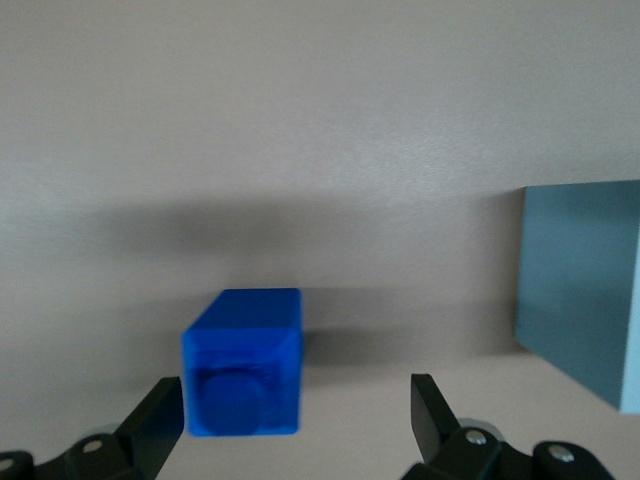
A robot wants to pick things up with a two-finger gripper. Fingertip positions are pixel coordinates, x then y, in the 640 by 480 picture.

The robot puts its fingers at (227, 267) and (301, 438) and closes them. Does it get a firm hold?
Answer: Yes

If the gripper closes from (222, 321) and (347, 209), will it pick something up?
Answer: No

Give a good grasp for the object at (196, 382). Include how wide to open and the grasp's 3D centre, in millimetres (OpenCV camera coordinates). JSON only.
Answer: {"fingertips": [[176, 360], [325, 356]], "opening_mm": 67, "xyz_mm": [-33, 53, 173]}

